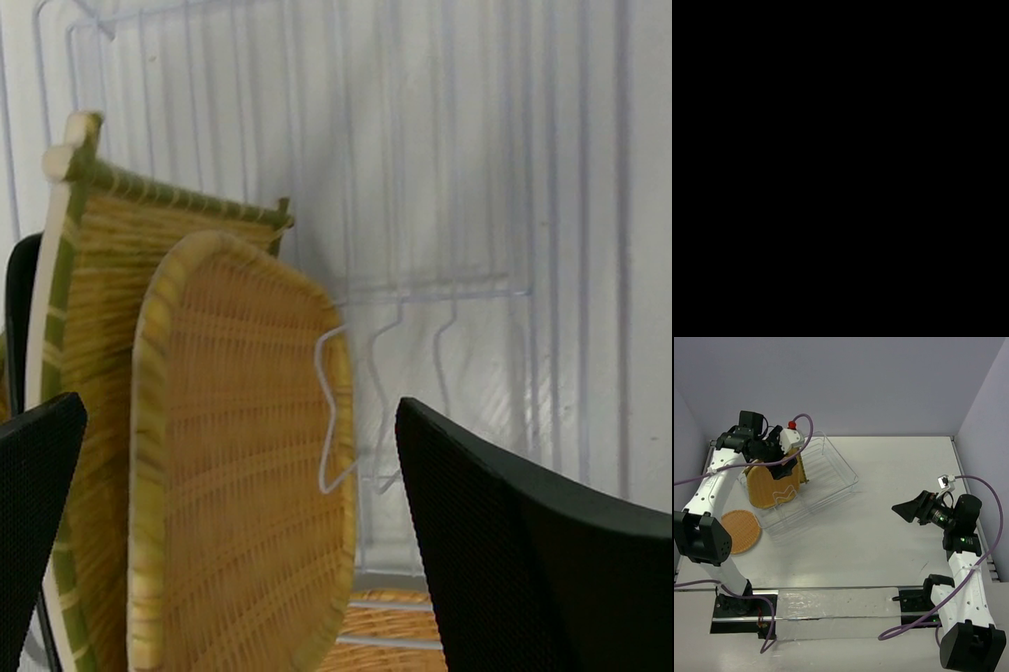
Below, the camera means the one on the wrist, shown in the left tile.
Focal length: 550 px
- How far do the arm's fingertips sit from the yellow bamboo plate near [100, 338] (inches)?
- 2.0 inches.
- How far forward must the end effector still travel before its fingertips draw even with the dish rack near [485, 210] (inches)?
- 7.3 inches.
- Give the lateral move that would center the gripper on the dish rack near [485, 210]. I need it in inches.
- Right by 5.4 inches.
